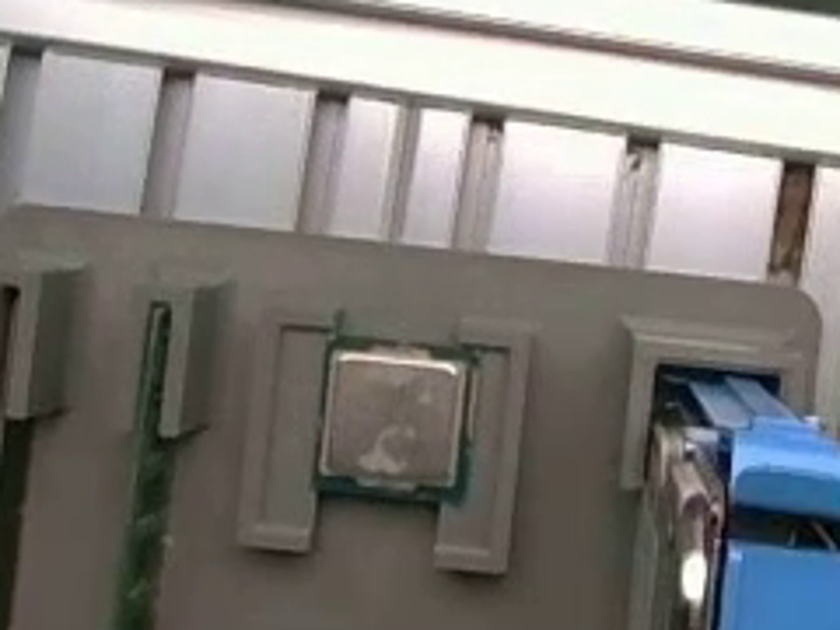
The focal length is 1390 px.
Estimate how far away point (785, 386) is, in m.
0.34
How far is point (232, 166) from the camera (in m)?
0.35
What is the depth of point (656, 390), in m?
0.30
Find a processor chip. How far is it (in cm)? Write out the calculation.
Location: (397, 404)
Endpoints: (387, 491), (402, 348)
Size in the image = sqrt((402 - 387)^2 + (491 - 348)^2) = 144 px
Actual size: about 3.4 cm
Depth = focal length * actual size / size in the image = 1390 * 3.4 / 144 = 32.8 cm
